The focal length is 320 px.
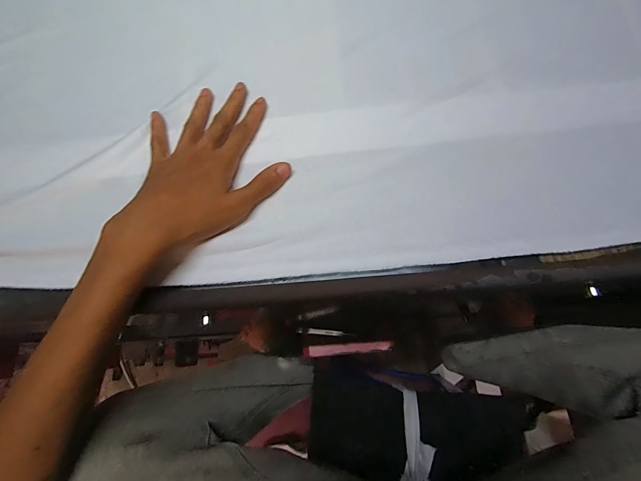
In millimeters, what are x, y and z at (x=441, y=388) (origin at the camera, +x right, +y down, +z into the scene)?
(214, 261, 572)

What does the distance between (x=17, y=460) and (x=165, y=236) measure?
0.177 m

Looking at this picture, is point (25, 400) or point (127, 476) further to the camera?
point (127, 476)

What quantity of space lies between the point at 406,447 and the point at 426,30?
776mm

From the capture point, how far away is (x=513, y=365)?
495mm

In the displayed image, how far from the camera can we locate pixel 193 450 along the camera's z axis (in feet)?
0.944

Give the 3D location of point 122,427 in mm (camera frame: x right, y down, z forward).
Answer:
(-167, 159, 274)

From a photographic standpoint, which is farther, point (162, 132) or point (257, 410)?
point (257, 410)

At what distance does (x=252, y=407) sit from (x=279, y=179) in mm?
301

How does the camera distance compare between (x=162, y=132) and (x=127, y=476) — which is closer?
(x=127, y=476)

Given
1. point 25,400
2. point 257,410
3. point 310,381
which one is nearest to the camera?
point 25,400

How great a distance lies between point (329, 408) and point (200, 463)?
36.0cm

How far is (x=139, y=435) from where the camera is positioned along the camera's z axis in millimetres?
274

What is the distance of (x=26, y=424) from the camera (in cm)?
22.4

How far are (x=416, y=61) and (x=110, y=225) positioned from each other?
2.177ft

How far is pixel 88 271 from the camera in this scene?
0.810ft

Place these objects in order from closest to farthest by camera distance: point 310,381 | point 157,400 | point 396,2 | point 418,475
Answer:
point 157,400, point 418,475, point 310,381, point 396,2

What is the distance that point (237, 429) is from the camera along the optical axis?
0.372m

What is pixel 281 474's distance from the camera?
0.328 m

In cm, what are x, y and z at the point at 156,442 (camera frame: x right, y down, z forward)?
(-14.0, 17.2, 27.6)

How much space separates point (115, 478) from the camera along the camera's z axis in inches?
9.74

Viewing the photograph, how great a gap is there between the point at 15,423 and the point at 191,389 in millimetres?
157

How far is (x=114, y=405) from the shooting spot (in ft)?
0.958
